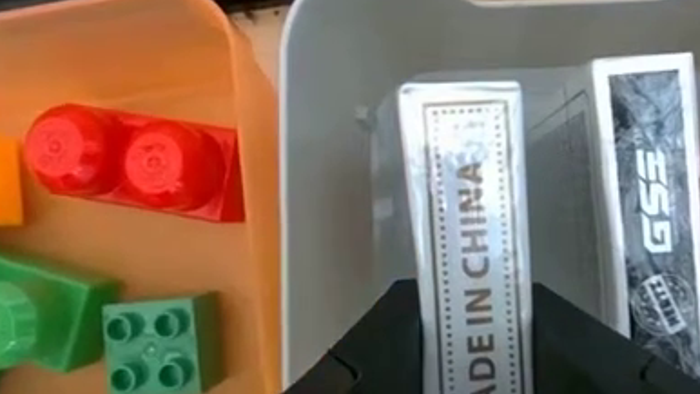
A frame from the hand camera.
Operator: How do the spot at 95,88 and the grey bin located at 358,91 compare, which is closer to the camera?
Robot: The nearer one is the grey bin located at 358,91.
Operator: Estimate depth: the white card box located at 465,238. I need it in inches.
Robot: It's roughly 3.4in from the lens.
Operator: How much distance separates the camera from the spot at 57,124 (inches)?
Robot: 7.4in from the camera.
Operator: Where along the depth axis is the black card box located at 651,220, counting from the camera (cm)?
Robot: It's 10.1cm away.
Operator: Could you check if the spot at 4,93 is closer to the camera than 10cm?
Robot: no
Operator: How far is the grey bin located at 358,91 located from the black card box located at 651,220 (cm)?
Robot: approx 9.8cm
